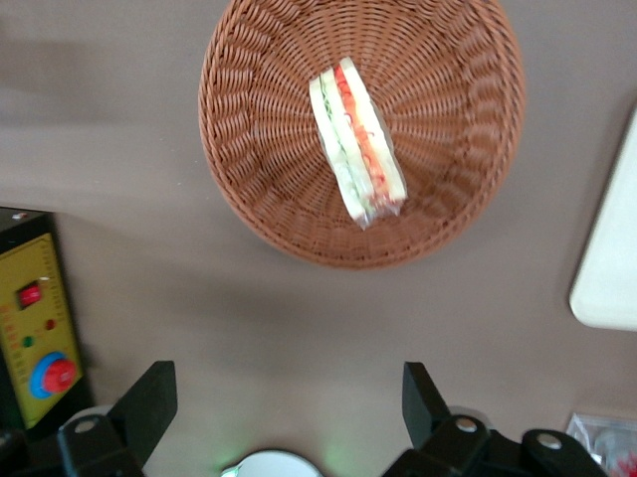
Along the approach direction, how far is the basket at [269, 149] past the fingertips?
=> Approximately 27.0 centimetres
What is the forward (approach-axis) distance from the jaw tips to the tray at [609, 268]?
=> Approximately 26.2 centimetres
Before grasping, in my camera's picture, do I need to go up or down to point straight at the basket?
=> Up
Sideways, where's the basket compared to the fingertips?
=> Left 4.2 centimetres
Gripper needs to go left or right to reach the tray?
=> Right
